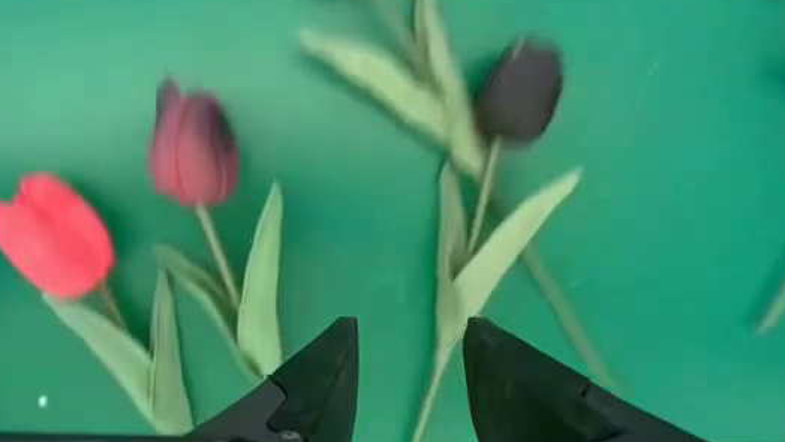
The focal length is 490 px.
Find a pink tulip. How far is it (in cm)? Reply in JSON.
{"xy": [195, 156], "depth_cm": 16.3}
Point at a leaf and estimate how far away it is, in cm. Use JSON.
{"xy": [259, 336], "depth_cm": 21.4}
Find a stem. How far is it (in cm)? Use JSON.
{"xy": [225, 279], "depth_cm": 21.6}
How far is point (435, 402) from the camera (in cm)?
25.5
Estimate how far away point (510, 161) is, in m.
0.23
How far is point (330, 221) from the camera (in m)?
0.22
